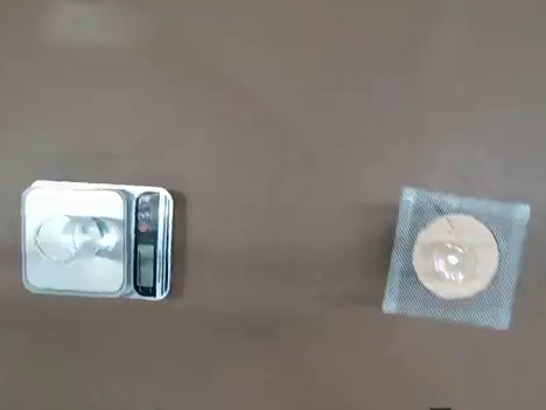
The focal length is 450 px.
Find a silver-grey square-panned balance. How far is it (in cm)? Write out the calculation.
Pixel: (95, 240)
Endpoints: (22, 237), (171, 243)
Apparent size = √((171 - 22)² + (243 - 237)²) = 149 px
Real size ≈ 19.9 cm
Distance from the camera = focal length × real size / apparent size = 450 × 19.9 / 149 = 60.1 cm
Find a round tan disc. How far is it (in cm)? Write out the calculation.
Pixel: (455, 252)
Endpoints: (413, 256), (498, 256)
Apparent size = 498 - 413 = 85 px
Real size ≈ 8.3 cm
Distance from the camera = focal length × real size / apparent size = 450 × 8.3 / 85 = 43.9 cm
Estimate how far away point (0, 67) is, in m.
0.619
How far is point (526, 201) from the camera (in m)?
0.555
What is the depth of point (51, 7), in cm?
60.5
